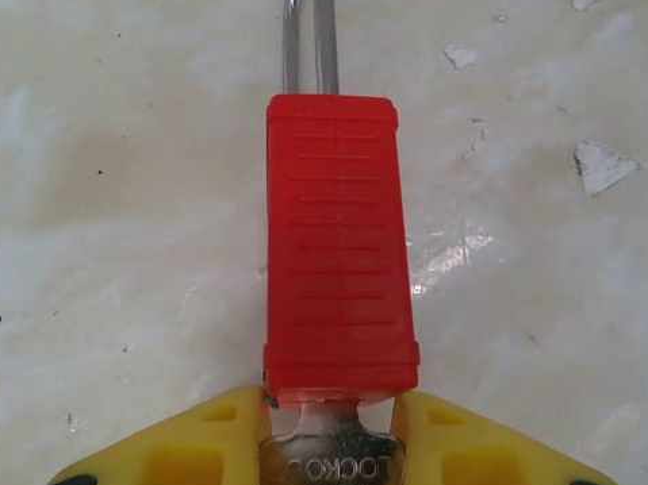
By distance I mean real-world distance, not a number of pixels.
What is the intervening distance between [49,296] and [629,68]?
147 mm

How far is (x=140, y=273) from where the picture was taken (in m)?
0.112

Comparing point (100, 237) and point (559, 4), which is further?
point (559, 4)

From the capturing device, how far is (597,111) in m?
0.128

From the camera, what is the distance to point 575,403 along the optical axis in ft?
0.365

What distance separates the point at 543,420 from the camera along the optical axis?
0.110 metres

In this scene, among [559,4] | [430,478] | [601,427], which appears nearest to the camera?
[430,478]

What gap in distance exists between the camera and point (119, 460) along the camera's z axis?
0.069 m

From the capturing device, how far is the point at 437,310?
0.114 metres

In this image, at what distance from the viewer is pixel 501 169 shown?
0.123 metres

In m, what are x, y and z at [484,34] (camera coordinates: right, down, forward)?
(0.040, -0.052, 0.131)

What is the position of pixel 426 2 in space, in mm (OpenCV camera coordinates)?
(26, -61, 133)

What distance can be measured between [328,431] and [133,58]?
9.6cm

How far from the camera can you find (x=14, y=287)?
110 millimetres

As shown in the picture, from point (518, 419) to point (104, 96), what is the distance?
115 mm

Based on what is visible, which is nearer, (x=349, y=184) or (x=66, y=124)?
(x=349, y=184)

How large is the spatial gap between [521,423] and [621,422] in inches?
0.86

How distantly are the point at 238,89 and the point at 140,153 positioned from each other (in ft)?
0.088

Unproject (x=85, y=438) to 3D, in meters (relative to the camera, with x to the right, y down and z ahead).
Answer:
(-0.046, 0.038, 0.104)

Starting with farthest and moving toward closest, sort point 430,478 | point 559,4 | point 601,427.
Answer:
point 559,4 → point 601,427 → point 430,478

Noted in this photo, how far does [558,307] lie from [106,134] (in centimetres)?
10.7

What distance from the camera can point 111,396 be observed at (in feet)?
0.348

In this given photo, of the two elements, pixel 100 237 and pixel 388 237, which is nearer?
pixel 388 237
